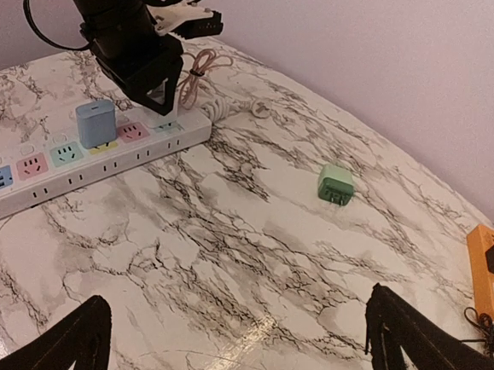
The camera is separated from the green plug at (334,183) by 0.343 meters.
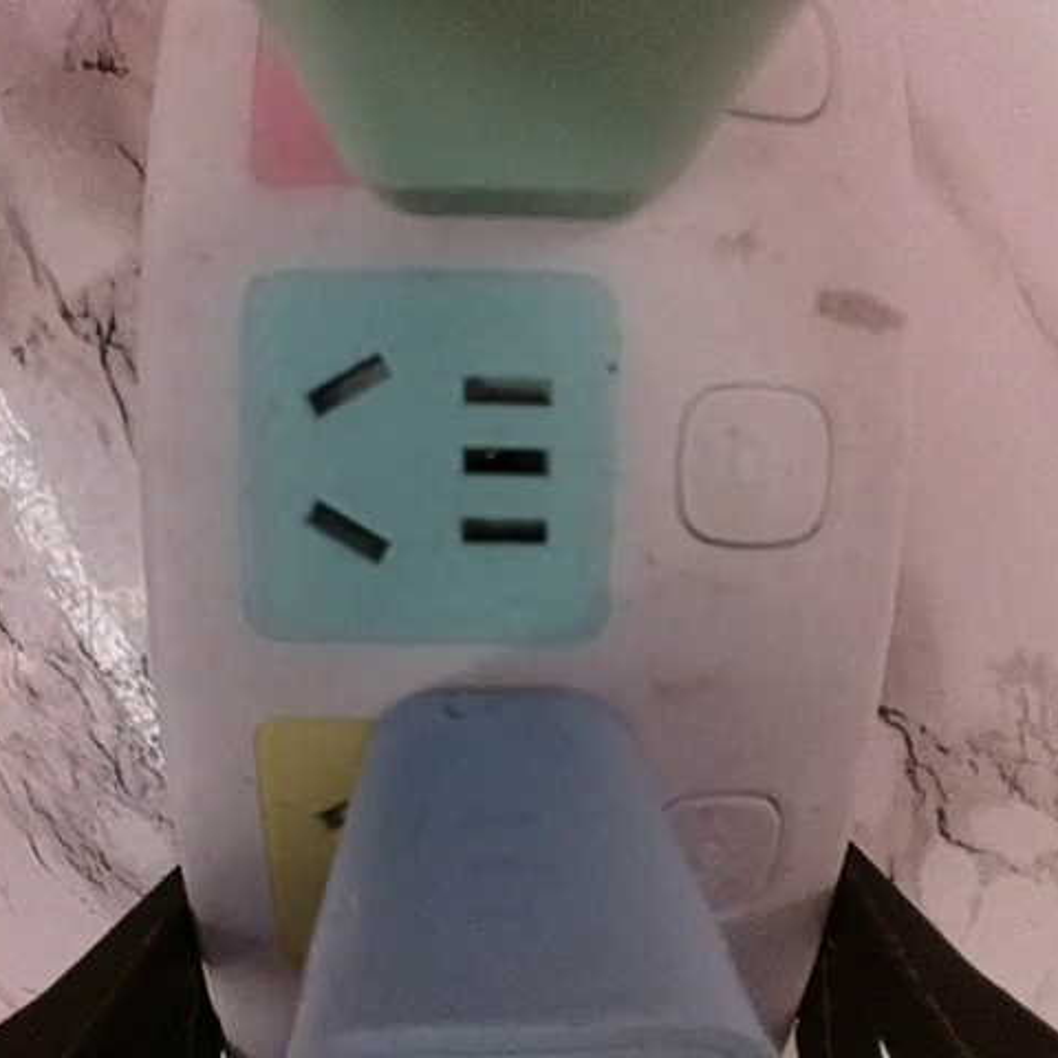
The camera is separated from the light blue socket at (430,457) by 0.066 meters.
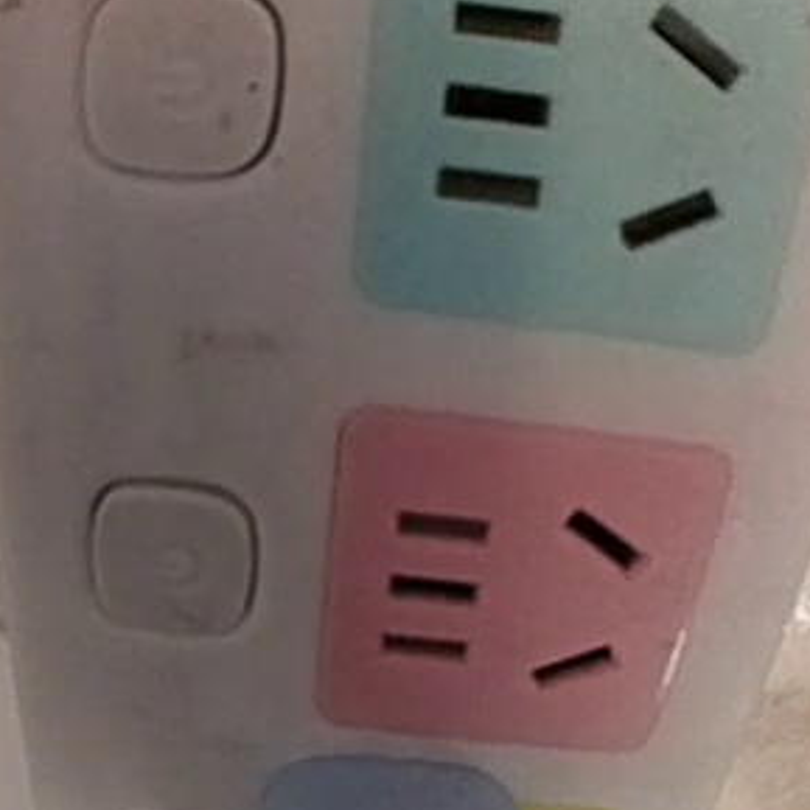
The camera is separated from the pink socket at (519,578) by 0.082 meters.
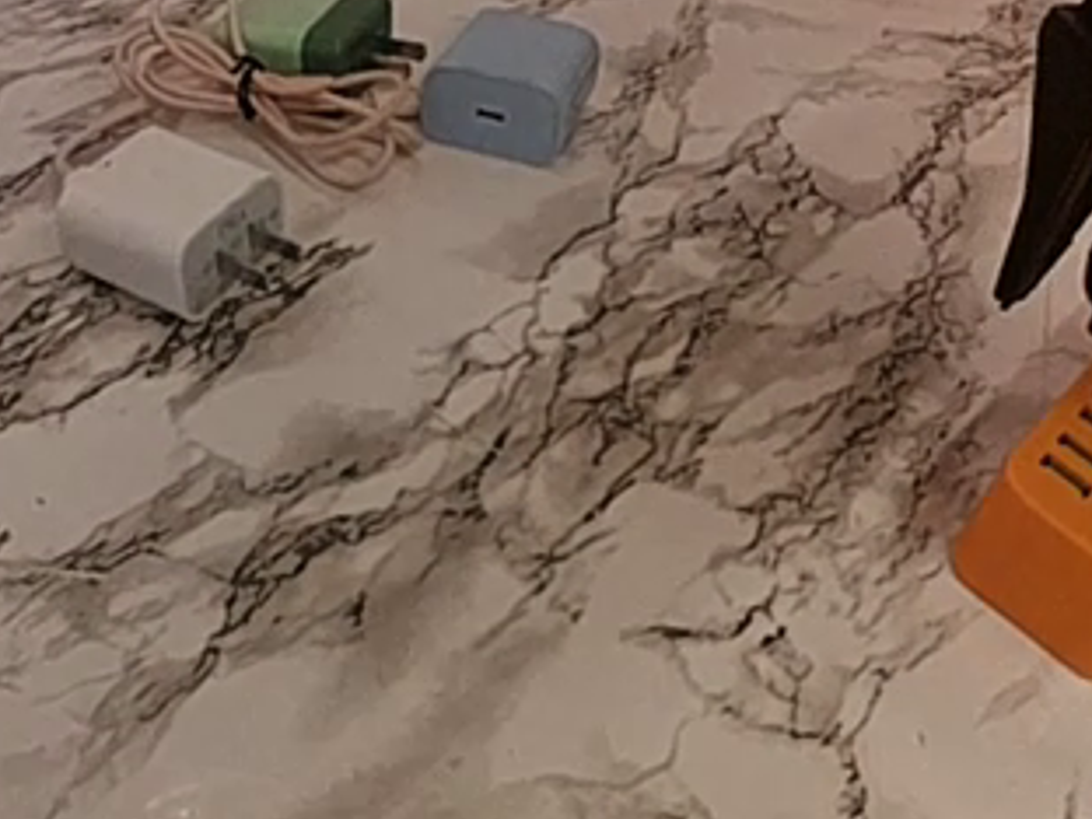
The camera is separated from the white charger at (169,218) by 0.265 meters.
